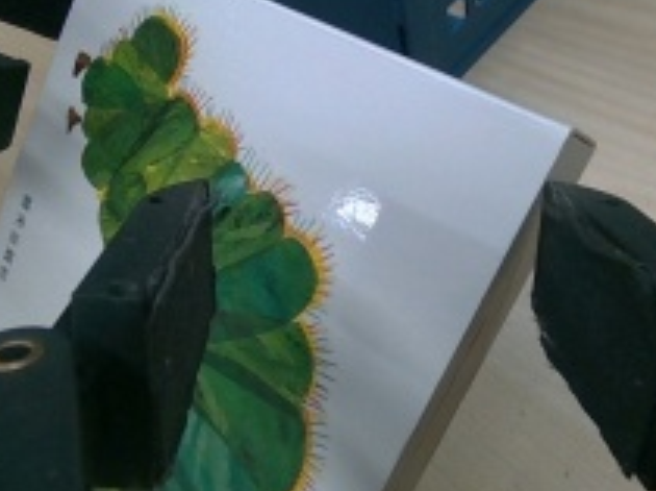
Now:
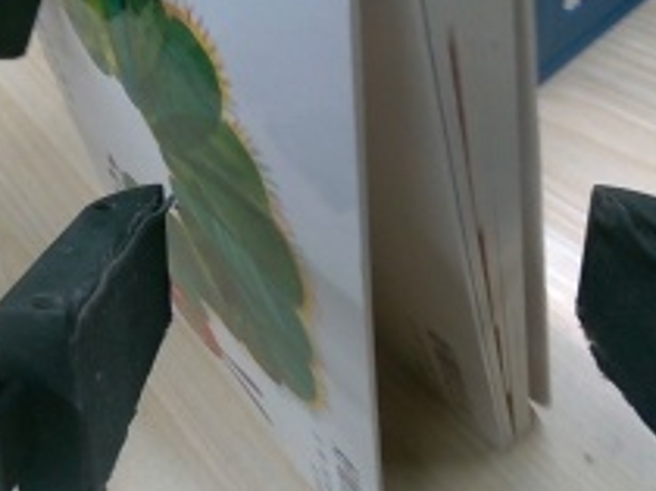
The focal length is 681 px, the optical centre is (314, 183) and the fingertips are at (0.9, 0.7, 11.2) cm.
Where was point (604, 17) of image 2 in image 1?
[493, 24]
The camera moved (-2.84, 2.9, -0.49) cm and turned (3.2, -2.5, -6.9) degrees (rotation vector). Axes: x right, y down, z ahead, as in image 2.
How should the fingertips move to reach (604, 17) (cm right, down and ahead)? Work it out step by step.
In image 1: (493, 24)
Lens distortion: small
Corrected for the turn = (493, 24) rotated by (-3.2, 2.5, 6.9) degrees = (539, 86)
Parallax in y = 86 - 17 = 69 px
Pixels from centre = 86 - 183 = -97 px
Depth = (focal length * move down - pixels from centre * move ahead) / parallax = (681 * 2.9 - (-97) * (-0.49)) / 69 = (1974.9 - 47.53) / 69 = 1927.37 / 69 = 27.9 cm
Right of the camera = (x - centre x) * depth / focal length = (604 - 314) * 27.9 / 681 = 11.9 cm
Down from the camera = (y - centre y) * depth / focal length = (17 - 183) * 27.9 / 681 = -6.8 cm
From the fingertips = (right, down, depth) - fingertips = (11.9, -6.8, 27.9) - (0.9, 0.7, 11.2) = (11.0, -7.5, 16.7) cm
Between the fingers? no
